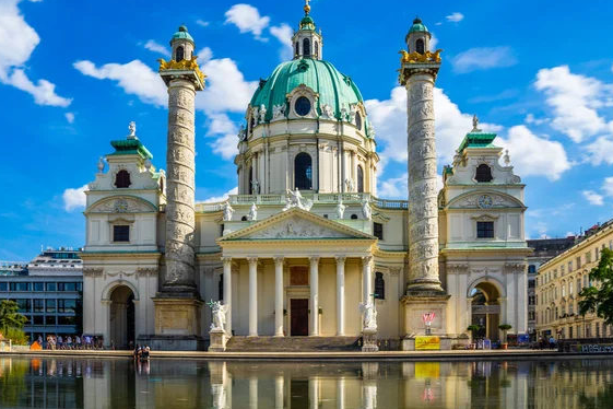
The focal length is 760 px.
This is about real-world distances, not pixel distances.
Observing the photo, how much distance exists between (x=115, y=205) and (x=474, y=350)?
3192cm

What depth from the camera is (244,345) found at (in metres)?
54.7

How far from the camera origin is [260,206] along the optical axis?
6284 centimetres

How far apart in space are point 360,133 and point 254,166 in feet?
34.3

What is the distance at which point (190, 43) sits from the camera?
6209 cm

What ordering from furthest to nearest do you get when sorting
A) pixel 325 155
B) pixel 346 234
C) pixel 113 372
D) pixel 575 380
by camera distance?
pixel 325 155 > pixel 346 234 > pixel 113 372 > pixel 575 380

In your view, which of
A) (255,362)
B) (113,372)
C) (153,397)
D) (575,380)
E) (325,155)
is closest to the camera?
(153,397)

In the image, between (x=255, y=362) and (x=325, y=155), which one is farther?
(x=325, y=155)

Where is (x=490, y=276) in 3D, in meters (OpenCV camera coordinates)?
(15.02, 5.85, 62.32)

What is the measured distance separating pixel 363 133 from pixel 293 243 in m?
19.4

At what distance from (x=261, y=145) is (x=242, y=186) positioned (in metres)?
5.93

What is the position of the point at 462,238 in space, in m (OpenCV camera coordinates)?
(12.85, 2.83, 62.63)

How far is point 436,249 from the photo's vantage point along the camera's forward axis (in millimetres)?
58476

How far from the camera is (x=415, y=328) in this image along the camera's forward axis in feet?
186

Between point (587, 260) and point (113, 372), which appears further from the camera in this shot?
point (587, 260)

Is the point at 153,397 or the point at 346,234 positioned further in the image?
the point at 346,234

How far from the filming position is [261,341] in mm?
54873

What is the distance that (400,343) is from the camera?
58.9 meters

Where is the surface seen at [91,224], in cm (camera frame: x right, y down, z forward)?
(-1828, 172, 6467)

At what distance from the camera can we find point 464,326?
6151cm

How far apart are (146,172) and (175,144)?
6.79 meters

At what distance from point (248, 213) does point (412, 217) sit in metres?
13.4

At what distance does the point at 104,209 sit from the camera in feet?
212
